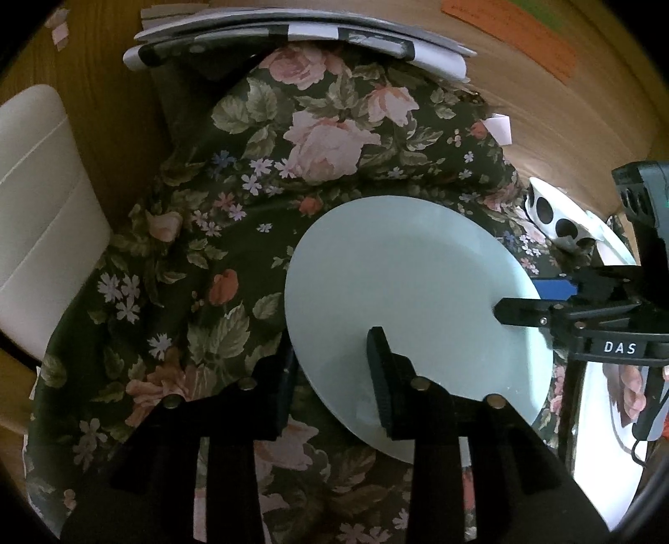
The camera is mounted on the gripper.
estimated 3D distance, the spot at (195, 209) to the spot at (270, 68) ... 10.4 centimetres.
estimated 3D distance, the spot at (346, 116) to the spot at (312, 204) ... 7.0 centimetres.
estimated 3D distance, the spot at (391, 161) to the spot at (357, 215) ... 4.6 centimetres.
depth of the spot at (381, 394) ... 8.3 centimetres.
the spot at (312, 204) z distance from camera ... 18.3 centimetres.
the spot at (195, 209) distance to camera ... 15.5 centimetres.
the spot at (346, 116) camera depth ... 13.4 centimetres.
